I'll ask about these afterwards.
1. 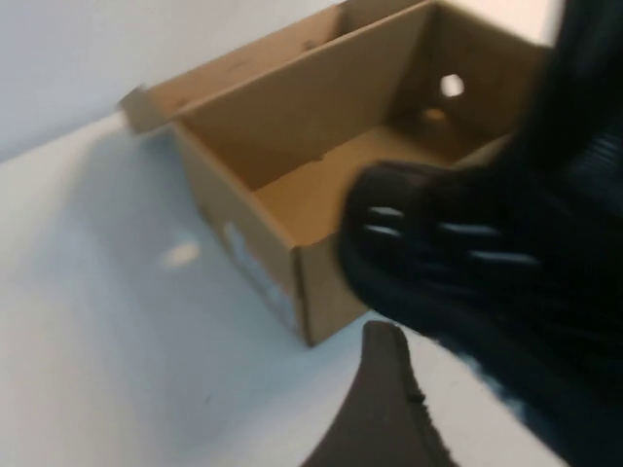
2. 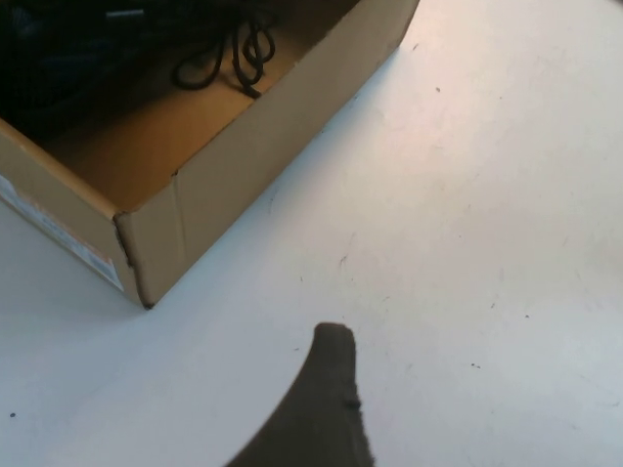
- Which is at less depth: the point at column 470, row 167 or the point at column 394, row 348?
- the point at column 394, row 348
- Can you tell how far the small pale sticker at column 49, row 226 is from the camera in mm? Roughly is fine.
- approx. 379 millimetres
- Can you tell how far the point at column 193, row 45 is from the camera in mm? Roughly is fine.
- approx. 502 millimetres
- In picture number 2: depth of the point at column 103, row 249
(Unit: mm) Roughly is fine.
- approx. 335 millimetres
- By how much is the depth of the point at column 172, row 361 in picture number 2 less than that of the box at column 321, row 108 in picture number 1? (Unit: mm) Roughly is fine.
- 247 millimetres
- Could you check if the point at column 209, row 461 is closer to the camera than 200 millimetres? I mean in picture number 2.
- no
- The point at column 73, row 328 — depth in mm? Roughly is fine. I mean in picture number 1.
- approx. 548 millimetres
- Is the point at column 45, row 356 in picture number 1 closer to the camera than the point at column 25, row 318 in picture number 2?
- no
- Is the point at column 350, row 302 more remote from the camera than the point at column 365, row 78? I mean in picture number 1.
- no
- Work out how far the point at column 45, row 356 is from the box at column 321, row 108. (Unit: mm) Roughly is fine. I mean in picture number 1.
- approx. 365 millimetres
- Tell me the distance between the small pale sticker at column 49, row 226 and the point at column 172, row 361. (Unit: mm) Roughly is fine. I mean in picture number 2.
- approx. 111 millimetres
